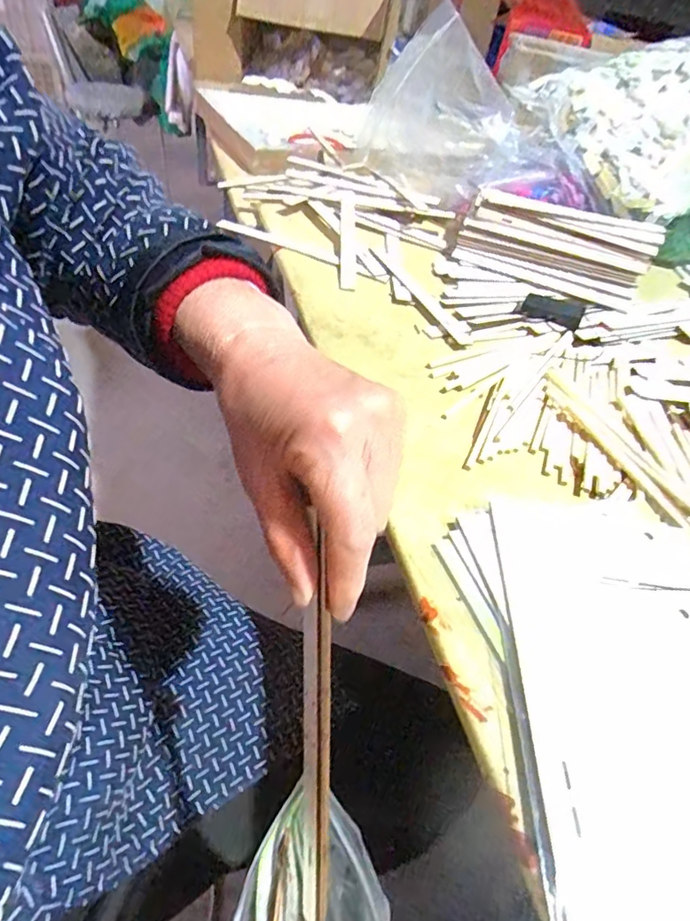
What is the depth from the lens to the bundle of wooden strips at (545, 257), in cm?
60.2
